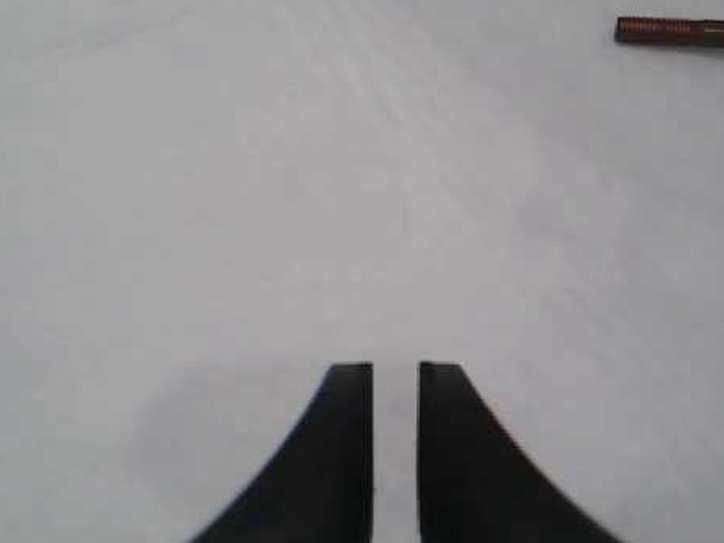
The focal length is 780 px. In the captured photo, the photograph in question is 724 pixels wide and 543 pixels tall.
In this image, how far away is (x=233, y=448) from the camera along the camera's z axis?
0.650ft

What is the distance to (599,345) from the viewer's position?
209 millimetres

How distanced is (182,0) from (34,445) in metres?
0.170

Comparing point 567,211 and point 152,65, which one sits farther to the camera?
point 152,65

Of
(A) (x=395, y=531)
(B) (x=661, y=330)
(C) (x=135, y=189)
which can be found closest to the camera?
(A) (x=395, y=531)

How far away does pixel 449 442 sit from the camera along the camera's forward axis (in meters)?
0.092

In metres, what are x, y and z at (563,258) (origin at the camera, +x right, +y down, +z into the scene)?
(0.058, -0.004, 0.224)

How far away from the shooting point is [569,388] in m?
0.203

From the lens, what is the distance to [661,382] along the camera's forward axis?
203 mm

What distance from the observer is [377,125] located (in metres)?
0.254

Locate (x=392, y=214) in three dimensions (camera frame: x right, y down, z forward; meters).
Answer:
(0.009, -0.017, 0.234)

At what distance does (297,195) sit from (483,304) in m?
0.067

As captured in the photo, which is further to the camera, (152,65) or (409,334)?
(152,65)

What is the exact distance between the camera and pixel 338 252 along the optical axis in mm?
228

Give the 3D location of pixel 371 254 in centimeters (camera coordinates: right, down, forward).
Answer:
(0.3, -0.5, 22.7)

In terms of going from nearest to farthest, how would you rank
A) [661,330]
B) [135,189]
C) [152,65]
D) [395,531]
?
1. [395,531]
2. [661,330]
3. [135,189]
4. [152,65]

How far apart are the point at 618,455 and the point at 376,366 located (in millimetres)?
64

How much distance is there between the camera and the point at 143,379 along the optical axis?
0.685 ft

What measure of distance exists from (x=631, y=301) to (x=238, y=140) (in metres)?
0.130

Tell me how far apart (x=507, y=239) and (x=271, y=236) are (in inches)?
2.74

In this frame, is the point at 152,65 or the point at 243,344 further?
the point at 152,65

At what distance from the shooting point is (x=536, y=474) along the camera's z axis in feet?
0.282
